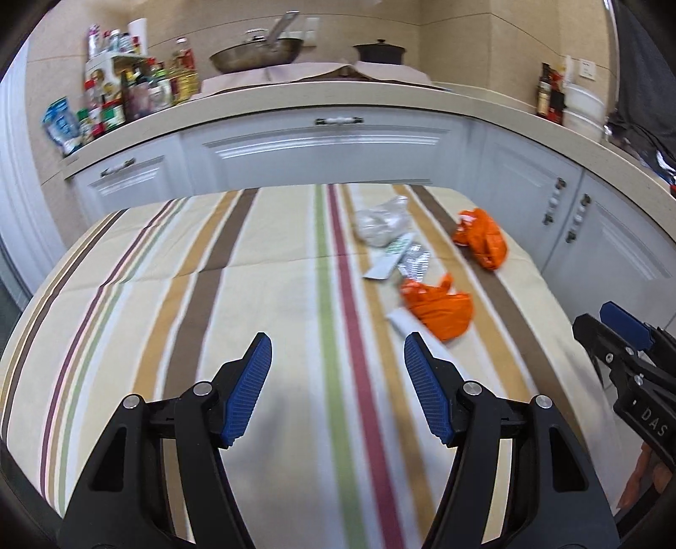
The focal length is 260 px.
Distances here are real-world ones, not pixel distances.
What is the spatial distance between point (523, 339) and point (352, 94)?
603 millimetres

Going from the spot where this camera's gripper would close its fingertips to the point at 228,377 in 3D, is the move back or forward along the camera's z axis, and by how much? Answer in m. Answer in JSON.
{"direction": "back", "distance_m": 0.050}

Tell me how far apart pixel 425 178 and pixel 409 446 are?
0.758 meters

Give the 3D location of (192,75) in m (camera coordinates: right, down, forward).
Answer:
(-0.510, -0.685, 0.595)

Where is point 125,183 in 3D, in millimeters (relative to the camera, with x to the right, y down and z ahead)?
(-575, -242, 493)

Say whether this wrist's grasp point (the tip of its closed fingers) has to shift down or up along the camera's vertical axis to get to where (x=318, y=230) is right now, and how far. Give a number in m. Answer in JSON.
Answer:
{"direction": "up", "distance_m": 0.086}

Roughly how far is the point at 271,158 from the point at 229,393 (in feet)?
2.063

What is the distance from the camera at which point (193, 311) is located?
0.213m

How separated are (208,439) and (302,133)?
65.2 cm

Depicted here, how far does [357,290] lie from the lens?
0.771 feet

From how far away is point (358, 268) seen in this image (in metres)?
0.259

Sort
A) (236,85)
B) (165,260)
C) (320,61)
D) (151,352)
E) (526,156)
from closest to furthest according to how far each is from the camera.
(151,352) < (165,260) < (526,156) < (236,85) < (320,61)

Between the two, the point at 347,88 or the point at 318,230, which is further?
the point at 347,88

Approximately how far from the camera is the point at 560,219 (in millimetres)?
424

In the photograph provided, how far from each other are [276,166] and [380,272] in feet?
1.620

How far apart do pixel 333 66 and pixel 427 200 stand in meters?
0.464

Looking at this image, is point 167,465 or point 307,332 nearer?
point 167,465

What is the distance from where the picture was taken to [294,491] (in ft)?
0.359

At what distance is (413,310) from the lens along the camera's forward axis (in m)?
0.200

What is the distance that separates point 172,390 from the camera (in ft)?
0.500

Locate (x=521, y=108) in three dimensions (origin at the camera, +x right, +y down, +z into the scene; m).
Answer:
(0.677, -0.613, 0.644)

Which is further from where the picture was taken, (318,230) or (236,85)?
(236,85)

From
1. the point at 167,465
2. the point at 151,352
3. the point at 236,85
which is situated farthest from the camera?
the point at 236,85

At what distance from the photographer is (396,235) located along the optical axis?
27.7 cm

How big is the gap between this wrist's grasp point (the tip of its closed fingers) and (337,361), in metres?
0.058

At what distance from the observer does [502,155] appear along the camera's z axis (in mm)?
558

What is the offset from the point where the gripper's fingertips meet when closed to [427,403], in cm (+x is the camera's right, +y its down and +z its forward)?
(3.2, 1.2, -5.0)
